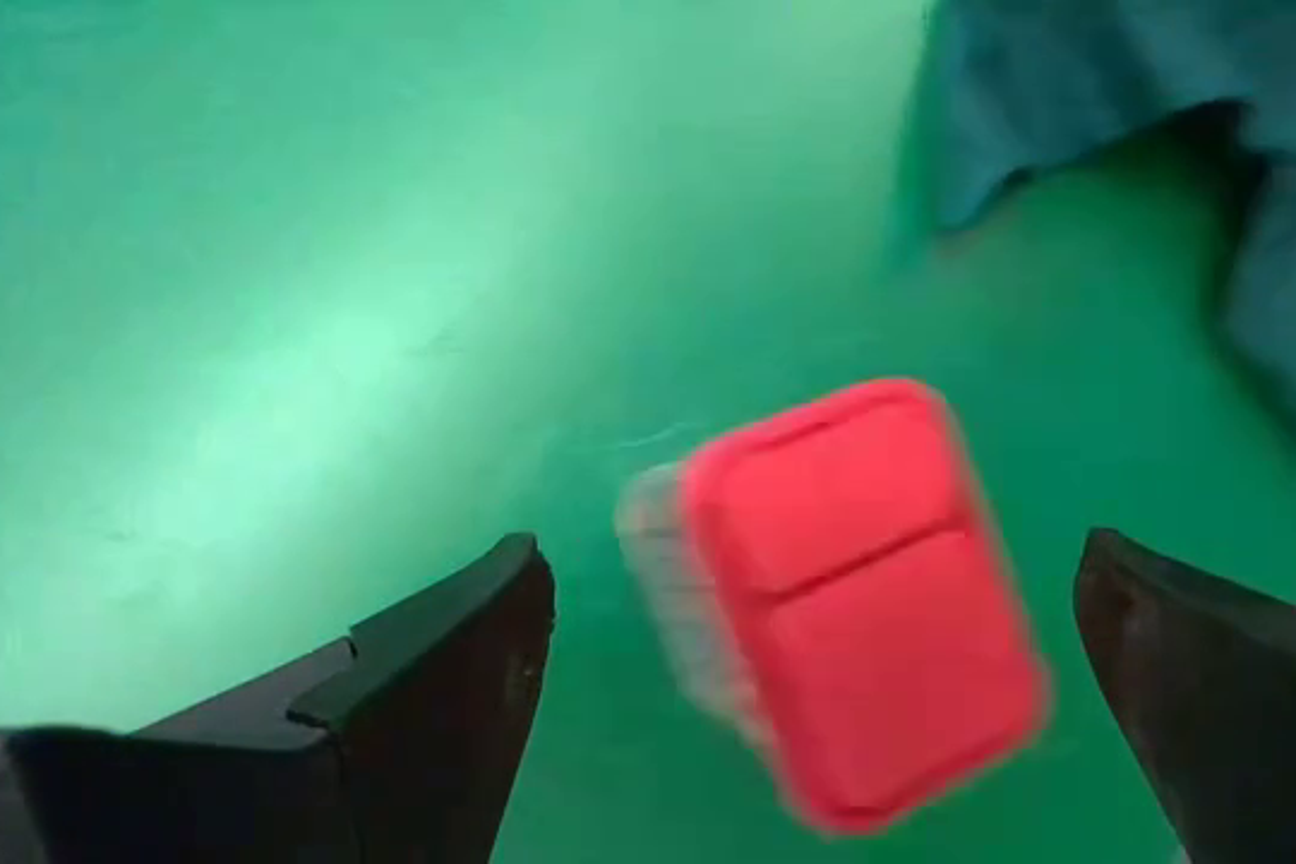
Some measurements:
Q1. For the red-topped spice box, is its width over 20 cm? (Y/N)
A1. N.

